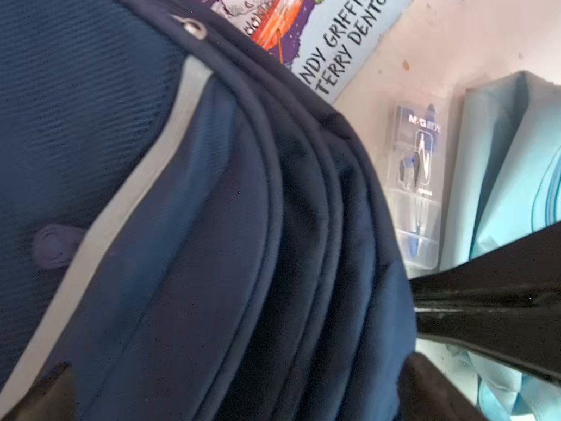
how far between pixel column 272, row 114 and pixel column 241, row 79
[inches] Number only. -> 0.6
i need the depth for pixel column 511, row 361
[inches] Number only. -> 5.5
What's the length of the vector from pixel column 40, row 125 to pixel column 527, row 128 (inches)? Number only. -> 12.5
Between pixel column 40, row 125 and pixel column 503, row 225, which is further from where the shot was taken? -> pixel column 503, row 225
